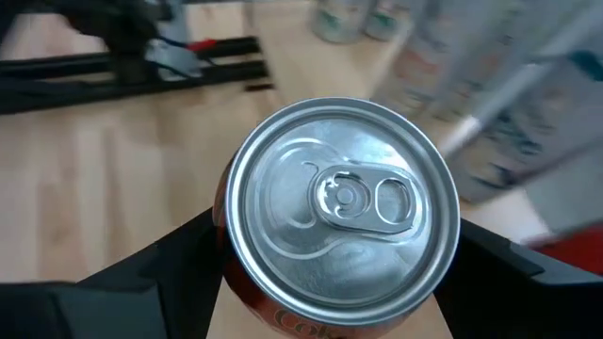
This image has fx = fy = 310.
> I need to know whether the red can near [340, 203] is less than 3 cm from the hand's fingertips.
No.
